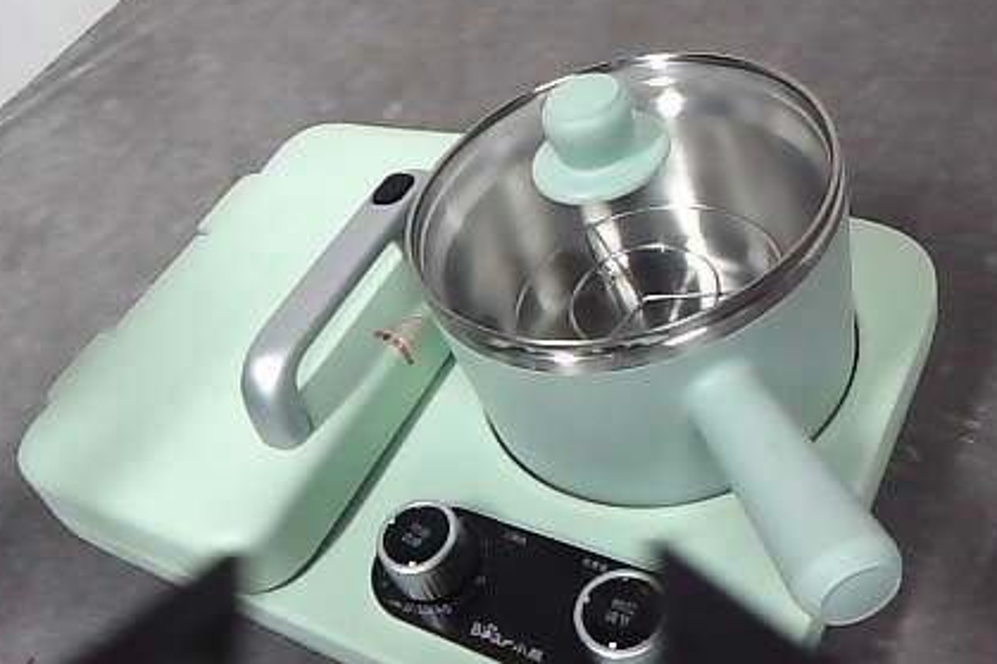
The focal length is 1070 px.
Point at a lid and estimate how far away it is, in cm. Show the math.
Pixel: (636, 208)
Endpoints: (423, 285), (833, 136)
Size in pixels = sqrt((833 - 423)^2 + (285 - 136)^2) = 436 px
Actual size: about 15.3 cm
Distance = focal length * actual size / size in pixels = 1070 * 15.3 / 436 = 37.5 cm
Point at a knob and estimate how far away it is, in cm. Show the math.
Pixel: (429, 555)
Endpoints: (398, 512), (456, 593)
Size in pixels = sqrt((456 - 398)^2 + (593 - 512)^2) = 100 px
Actual size: about 3.8 cm
Distance = focal length * actual size / size in pixels = 1070 * 3.8 / 100 = 40.7 cm
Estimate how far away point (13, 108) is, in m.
0.977
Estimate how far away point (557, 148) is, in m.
0.367
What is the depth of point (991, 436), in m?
0.433
